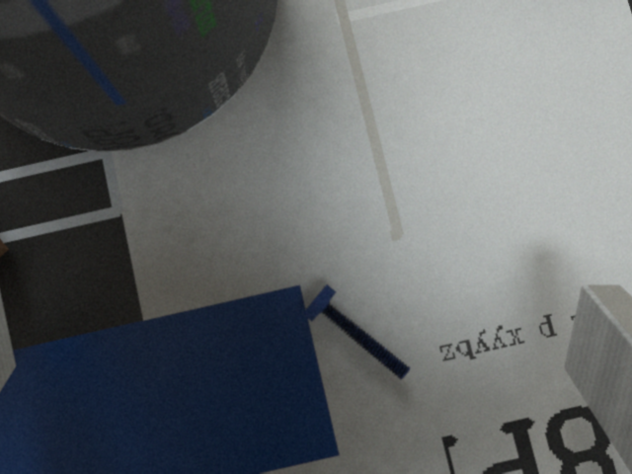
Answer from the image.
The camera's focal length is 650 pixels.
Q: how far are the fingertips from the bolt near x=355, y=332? Approx. 0.017 meters
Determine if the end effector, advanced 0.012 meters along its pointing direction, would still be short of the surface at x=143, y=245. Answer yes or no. Yes
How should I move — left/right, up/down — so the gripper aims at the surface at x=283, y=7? 0.001 meters left, 0.045 meters up
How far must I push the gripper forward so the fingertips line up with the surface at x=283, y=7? Approx. 0.047 meters
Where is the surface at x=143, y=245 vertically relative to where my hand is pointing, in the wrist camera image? 0.004 meters up
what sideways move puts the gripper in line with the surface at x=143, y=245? 0.028 meters left
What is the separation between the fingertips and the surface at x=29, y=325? Approx. 0.052 meters
